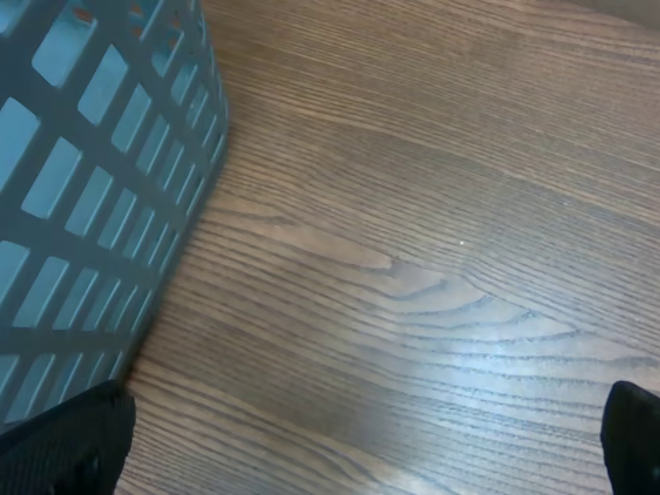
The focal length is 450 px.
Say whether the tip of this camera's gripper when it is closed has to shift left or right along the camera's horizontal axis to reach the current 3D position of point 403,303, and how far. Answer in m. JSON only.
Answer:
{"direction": "right", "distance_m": 0.044}

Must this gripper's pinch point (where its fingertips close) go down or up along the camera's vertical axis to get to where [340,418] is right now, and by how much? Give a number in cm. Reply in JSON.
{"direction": "down", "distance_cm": 7.5}

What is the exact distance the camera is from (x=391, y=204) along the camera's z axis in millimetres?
317

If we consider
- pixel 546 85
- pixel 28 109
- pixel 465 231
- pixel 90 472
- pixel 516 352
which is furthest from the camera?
pixel 546 85

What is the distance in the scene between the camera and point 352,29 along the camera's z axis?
14.05 inches

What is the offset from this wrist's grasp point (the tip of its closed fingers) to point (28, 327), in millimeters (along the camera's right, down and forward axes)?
(-112, -5, 69)

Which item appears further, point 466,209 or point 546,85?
point 546,85

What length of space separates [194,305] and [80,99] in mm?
179

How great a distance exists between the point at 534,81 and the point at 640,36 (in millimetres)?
101

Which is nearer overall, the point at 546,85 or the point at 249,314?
the point at 249,314

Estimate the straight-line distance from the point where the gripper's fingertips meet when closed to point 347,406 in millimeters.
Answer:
201

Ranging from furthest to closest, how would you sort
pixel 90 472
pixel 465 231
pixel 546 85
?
pixel 546 85 → pixel 465 231 → pixel 90 472

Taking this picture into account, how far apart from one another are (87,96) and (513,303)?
0.864 feet

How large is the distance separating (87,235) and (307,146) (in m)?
0.186

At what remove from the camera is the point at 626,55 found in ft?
1.109

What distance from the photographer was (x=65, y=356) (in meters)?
0.195

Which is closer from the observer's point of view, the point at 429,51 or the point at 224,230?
the point at 224,230

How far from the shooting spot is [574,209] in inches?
12.14

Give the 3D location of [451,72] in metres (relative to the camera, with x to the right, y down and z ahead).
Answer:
(0.095, -0.137, 0.342)

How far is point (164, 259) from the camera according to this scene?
0.262 meters

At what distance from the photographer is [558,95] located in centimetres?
33.2

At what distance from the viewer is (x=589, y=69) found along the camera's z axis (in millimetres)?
337

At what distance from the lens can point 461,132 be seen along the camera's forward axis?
329 millimetres

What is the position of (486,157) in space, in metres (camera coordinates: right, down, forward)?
(0.115, -0.066, 0.322)

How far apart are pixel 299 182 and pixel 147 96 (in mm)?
148

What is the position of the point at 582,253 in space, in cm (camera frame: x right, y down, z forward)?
(17.7, 0.4, 30.0)

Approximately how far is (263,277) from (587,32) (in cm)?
32.2
